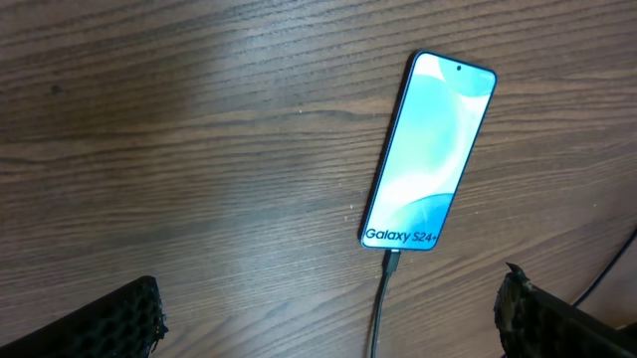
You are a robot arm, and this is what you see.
fingertips to the phone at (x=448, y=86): Right: 3.7 inches / up: 1.2 inches / forward: 6.8 inches
